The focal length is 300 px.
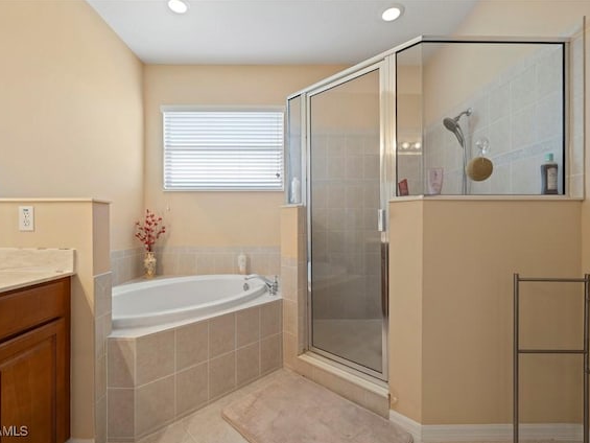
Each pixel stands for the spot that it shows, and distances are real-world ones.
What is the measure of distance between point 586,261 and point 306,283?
151 cm

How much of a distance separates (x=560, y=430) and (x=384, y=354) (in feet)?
2.88

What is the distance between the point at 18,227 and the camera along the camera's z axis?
1365mm

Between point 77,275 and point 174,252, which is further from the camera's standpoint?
point 174,252

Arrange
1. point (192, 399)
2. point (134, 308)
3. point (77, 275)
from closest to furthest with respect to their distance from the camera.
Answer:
point (77, 275) → point (192, 399) → point (134, 308)

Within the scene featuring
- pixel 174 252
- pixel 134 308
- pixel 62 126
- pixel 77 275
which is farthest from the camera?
pixel 174 252

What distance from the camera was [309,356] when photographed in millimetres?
2045

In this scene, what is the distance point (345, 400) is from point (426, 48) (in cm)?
209

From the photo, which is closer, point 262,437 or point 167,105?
point 262,437

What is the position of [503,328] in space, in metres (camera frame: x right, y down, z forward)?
(1.04, 0.54, 1.51)

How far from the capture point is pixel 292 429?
60.0 inches

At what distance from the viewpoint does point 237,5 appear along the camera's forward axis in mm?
2193

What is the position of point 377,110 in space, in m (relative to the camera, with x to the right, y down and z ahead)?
(0.52, -0.70, 1.88)

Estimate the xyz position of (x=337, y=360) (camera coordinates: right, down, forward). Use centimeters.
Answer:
(28, 92, 197)

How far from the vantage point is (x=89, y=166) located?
222 cm

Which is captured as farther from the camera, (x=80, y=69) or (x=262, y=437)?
(x=80, y=69)

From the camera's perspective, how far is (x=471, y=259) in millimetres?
1503

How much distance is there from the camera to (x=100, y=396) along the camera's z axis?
1413 millimetres

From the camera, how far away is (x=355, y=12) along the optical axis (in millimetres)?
2270

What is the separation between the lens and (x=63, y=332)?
52.2 inches

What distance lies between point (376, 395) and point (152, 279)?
6.95ft

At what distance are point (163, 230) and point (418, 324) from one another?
8.11ft

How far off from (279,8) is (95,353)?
249 centimetres
